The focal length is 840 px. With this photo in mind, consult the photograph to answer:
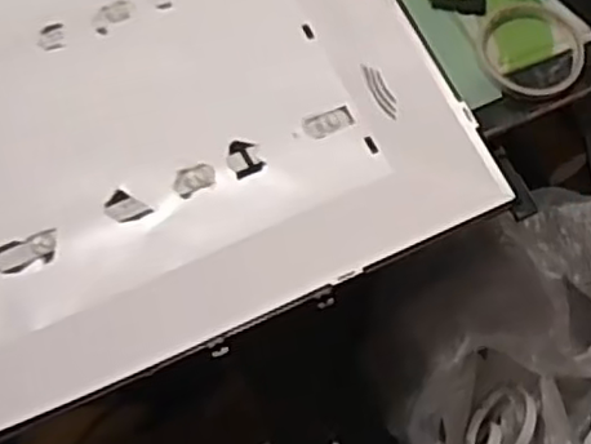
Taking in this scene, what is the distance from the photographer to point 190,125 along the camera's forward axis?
631 millimetres

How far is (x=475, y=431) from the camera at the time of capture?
763 mm

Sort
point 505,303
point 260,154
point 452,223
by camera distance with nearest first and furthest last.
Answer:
point 452,223, point 260,154, point 505,303

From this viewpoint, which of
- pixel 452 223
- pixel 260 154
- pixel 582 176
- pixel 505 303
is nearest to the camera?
pixel 452 223

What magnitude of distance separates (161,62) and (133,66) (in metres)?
0.021

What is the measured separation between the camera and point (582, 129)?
0.860 meters

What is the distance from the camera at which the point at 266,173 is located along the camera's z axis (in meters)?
0.617

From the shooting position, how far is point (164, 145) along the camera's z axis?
624 millimetres

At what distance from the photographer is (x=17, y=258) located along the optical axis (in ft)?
1.966

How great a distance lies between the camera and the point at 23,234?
0.606 m

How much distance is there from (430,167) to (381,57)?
0.094 m

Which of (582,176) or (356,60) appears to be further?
(582,176)

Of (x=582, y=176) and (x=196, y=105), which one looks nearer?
(x=196, y=105)

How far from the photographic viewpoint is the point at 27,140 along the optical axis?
62.8cm

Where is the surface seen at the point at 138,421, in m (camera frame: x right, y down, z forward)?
(-0.136, 0.174, 0.744)

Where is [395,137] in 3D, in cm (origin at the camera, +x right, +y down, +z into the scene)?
(7.2, -6.1, 60.7)

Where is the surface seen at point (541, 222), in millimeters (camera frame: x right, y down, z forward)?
(215, 0, 723)

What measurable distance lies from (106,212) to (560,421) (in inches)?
15.46

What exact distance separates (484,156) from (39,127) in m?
0.320

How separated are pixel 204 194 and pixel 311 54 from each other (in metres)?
0.136

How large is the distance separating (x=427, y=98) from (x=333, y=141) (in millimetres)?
76

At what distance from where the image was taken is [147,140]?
0.625 metres

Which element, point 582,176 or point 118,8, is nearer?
point 118,8
